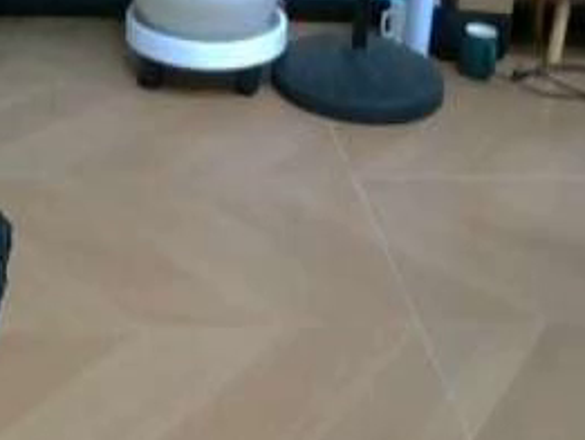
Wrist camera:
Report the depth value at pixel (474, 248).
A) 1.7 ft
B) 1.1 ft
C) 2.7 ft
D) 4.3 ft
D
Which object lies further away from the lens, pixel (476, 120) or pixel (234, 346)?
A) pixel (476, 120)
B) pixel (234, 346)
A
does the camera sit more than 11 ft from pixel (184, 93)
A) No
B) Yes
A
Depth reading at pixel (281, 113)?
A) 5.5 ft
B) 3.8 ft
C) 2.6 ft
A
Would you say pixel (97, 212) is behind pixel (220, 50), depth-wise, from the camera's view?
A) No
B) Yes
A
